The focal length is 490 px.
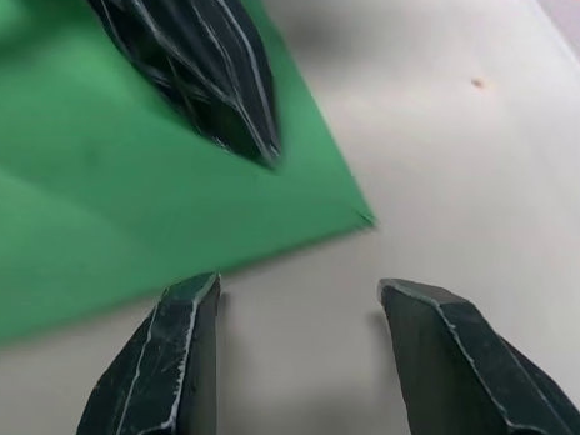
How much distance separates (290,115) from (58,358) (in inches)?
3.40

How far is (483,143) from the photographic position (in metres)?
0.164

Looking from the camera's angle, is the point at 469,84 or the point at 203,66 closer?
the point at 203,66

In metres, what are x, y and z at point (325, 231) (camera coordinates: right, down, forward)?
(0.009, 0.004, 0.127)

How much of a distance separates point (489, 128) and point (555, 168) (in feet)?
0.090

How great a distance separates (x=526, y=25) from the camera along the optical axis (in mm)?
209

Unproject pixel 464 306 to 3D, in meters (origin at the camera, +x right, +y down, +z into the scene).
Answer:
(0.028, 0.014, 0.079)

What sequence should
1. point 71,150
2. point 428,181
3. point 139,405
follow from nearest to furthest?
point 139,405 → point 71,150 → point 428,181

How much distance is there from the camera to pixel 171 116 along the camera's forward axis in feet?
0.420

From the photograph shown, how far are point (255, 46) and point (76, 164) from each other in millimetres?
52

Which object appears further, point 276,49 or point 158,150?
point 276,49

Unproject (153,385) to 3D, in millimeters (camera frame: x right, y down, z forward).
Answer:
(-18, 22, 62)

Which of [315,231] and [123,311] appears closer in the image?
[123,311]

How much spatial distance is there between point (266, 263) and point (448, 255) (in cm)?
5.3

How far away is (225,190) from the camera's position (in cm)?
12.4

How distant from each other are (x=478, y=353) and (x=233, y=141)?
0.260 ft

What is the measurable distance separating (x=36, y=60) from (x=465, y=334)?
11.9 centimetres

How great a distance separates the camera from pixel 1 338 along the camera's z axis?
95 mm

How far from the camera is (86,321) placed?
0.330 feet

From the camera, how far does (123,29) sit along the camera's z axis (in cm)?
10.9

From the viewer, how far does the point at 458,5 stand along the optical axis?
0.196 metres

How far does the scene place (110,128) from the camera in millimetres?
122

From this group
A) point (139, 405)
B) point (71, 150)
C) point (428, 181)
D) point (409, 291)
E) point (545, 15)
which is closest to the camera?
point (139, 405)
